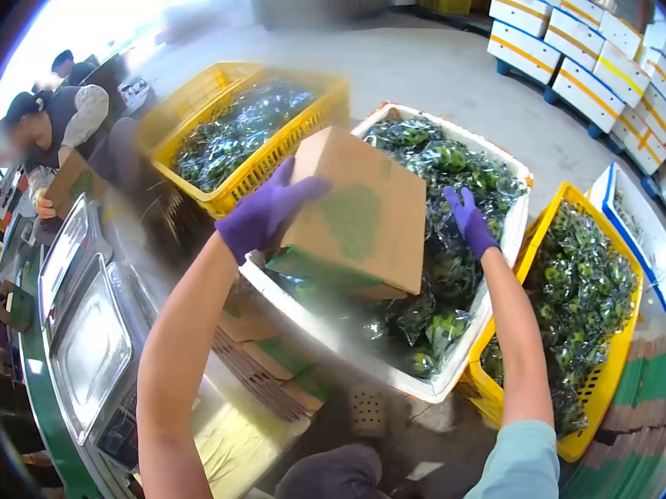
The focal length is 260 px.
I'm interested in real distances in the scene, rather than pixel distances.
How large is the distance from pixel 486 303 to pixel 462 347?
0.282 feet

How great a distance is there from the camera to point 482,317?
352 millimetres

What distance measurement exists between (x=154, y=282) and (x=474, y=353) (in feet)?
2.153

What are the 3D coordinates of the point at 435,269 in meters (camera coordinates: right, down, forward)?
(0.171, 0.033, 0.402)

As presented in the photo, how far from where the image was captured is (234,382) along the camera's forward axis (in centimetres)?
37.6

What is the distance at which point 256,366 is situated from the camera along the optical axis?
1.389 feet

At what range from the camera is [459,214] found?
409 mm

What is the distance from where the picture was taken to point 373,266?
1.004 ft

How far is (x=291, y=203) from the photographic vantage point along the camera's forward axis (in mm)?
271

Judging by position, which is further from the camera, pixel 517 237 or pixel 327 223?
pixel 517 237

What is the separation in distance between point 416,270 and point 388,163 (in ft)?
0.538

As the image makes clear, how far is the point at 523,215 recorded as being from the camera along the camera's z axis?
42.6cm

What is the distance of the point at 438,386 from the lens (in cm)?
32.1

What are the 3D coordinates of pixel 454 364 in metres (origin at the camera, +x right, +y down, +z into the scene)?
(0.185, 0.178, 0.336)

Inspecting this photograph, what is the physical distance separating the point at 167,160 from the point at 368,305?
2.587ft

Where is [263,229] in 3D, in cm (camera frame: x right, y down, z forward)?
(-7.6, -2.2, 27.0)

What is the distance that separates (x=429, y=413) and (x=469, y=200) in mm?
549

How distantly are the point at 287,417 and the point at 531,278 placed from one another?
622mm

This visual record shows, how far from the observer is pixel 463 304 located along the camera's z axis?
43.7 cm
